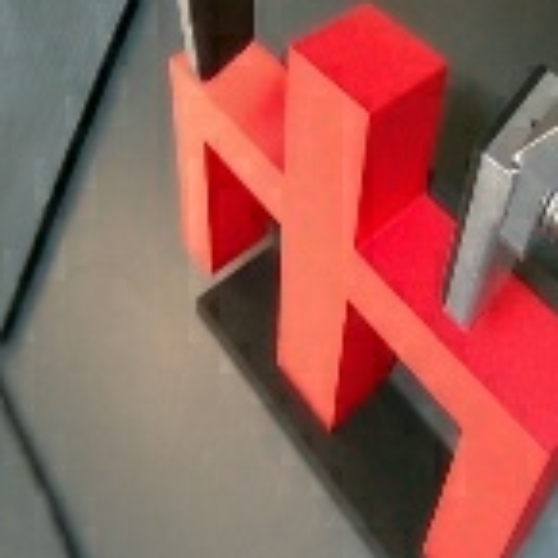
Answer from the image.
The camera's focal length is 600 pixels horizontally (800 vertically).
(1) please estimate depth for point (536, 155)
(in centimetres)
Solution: 10.3
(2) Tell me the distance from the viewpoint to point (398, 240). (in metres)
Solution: 0.166
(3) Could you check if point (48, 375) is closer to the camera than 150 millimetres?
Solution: no
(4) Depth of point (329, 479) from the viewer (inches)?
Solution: 8.0
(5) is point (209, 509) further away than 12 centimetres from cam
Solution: yes
